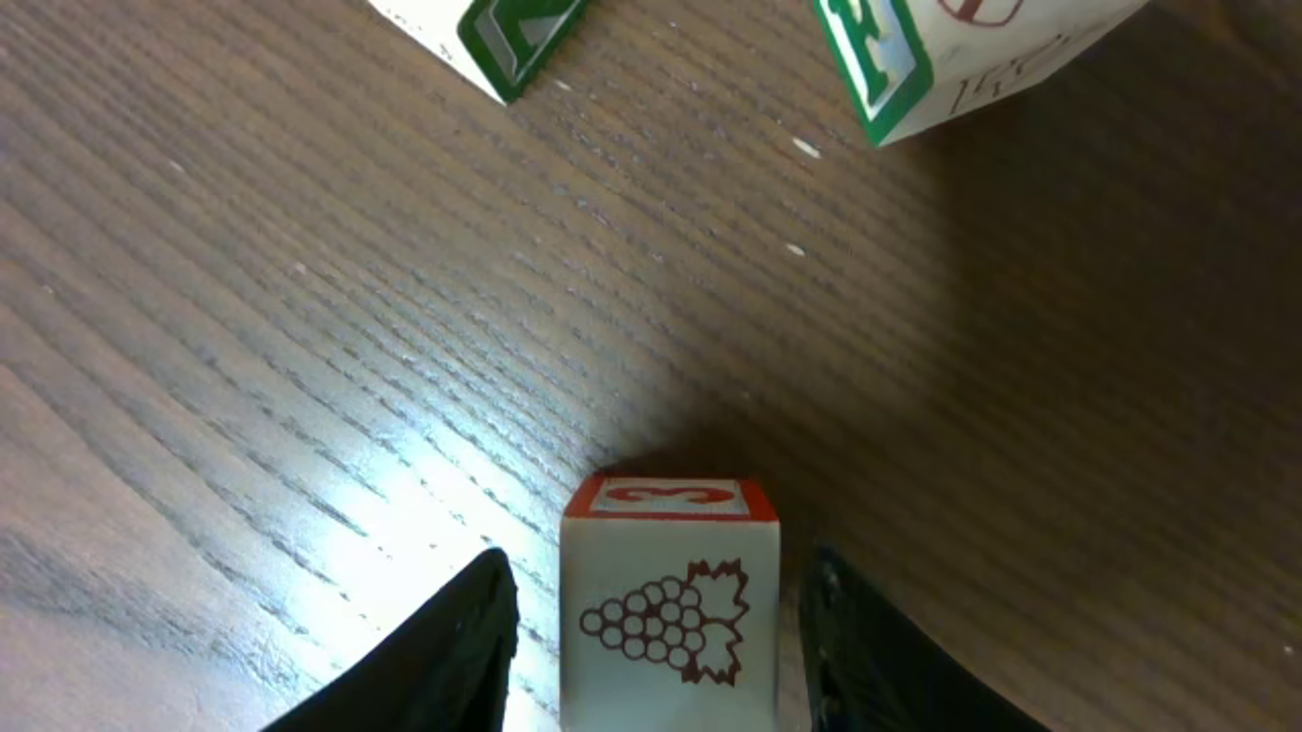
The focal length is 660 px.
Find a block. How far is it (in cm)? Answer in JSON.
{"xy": [672, 594], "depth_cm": 8.6}
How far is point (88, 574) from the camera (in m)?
0.12
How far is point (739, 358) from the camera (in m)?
0.12
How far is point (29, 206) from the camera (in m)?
0.12
